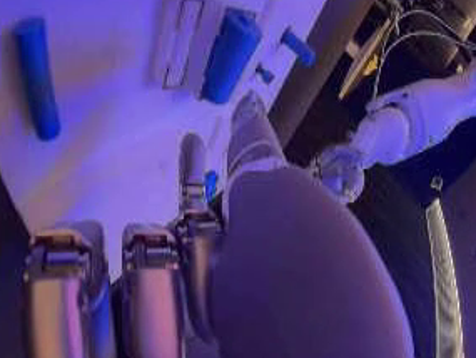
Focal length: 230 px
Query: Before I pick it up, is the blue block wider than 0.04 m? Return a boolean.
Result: false
